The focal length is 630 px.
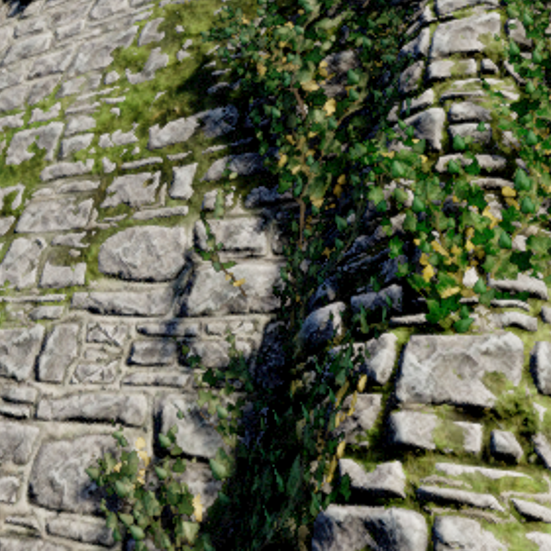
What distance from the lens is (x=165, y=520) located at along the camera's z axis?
545 centimetres

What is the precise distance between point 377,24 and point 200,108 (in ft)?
7.47

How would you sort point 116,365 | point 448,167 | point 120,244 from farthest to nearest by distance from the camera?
1. point 120,244
2. point 116,365
3. point 448,167

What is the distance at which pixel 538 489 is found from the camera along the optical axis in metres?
3.71

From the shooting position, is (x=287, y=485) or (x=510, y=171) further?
(x=510, y=171)

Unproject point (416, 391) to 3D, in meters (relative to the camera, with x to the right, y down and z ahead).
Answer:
(0.81, 0.68, 4.06)

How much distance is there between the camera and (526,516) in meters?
3.62

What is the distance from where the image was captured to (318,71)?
7245mm

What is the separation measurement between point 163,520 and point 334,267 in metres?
2.61

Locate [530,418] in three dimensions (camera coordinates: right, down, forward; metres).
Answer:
(1.40, 0.79, 3.91)

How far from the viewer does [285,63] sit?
22.8 feet

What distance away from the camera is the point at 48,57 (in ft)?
32.6

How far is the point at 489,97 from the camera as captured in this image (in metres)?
5.32

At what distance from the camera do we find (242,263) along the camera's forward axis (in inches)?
252

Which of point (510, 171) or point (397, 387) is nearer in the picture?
point (397, 387)

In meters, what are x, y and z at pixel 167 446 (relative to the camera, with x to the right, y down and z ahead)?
(-0.99, 1.50, 5.60)

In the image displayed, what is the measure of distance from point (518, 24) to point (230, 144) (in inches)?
122

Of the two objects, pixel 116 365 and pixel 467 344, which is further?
pixel 116 365

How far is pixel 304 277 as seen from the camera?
6.05 metres

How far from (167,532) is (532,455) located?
9.60 feet

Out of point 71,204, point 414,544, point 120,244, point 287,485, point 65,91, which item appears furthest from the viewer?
point 65,91

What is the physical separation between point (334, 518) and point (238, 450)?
66.1 inches

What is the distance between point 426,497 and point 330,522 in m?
0.60
